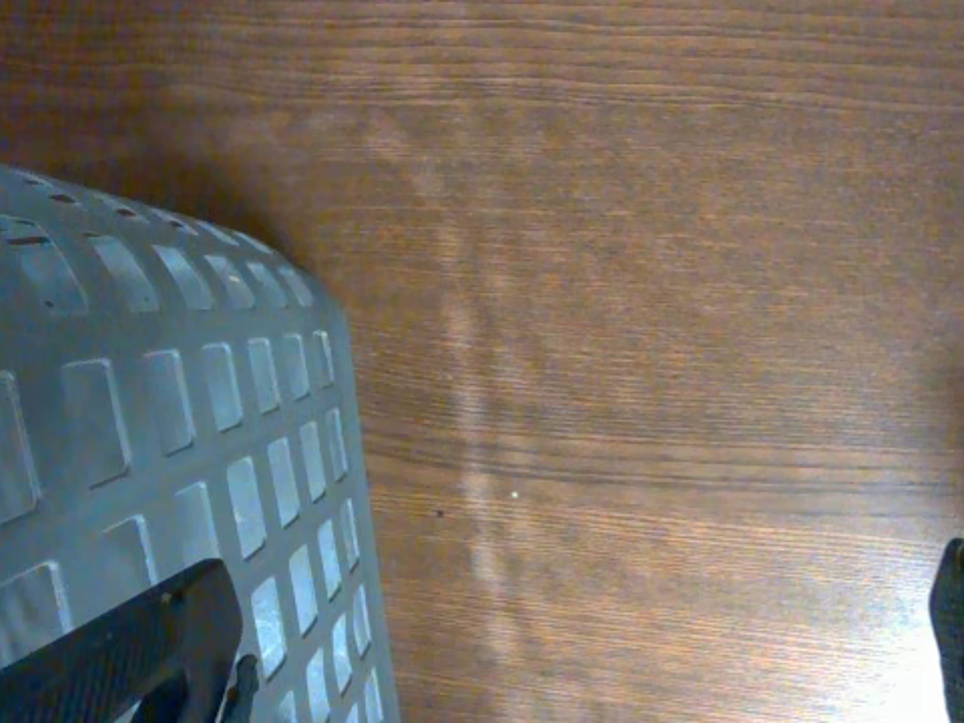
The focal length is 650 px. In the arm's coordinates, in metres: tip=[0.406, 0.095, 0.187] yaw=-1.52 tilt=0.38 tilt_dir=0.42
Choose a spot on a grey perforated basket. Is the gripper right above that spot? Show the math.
Grey perforated basket: at (141, 408)
Going straight down, the gripper lands at: (632, 393)
Offset right in the picture ≈ -0.104 m
Offset up in the picture ≈ 0.017 m (as if seen from straight overhead; perspective puts the point's pixel below the landing spot)
Picture right, in the arm's axes = (cos(yaw), sin(yaw)) = (cos(-1.52), sin(-1.52)) = (0.051, -0.999)
Picture up, in the arm's axes = (-sin(yaw), cos(yaw)) = (0.999, 0.051)
Move = offset right · picture right + offset up · picture up = -0.104 · (0.051, -0.999) + 0.017 · (0.999, 0.051) = (0.012, 0.105) m
Target = tip + move = (0.406, 0.095) + (0.012, 0.105) = (0.418, 0.200) m
Distance to move = √(0.012² + 0.105²) = 0.106 m
Lined up (within 0.02 m)? 0.106 ≥ 0.02, so no
